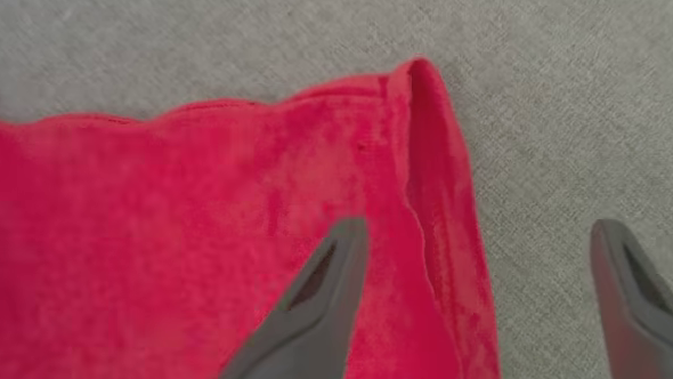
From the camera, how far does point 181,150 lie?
198 mm

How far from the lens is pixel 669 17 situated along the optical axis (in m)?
0.190

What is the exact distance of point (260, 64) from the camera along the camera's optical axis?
7.73 inches

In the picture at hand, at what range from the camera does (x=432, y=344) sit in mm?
188

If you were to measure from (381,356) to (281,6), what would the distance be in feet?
0.400

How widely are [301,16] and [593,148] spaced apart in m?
0.110

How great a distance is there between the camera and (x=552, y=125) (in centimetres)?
18.3

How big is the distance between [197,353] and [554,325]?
11.0 cm

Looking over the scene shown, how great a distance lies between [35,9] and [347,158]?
11.5cm

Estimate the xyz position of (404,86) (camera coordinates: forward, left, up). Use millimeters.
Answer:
(184, -22, 34)

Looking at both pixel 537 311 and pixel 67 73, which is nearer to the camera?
pixel 537 311

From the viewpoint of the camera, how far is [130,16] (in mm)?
205

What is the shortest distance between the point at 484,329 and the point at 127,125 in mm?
130

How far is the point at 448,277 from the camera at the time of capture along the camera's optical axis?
0.187 metres

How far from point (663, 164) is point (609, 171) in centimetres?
2.0

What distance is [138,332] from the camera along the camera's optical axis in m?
0.195

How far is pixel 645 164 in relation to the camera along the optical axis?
0.582 ft

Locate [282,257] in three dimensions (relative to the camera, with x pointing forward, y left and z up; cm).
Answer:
(19.2, 1.6, -2.1)

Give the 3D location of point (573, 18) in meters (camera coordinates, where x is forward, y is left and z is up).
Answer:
(0.191, -0.086, 0.062)
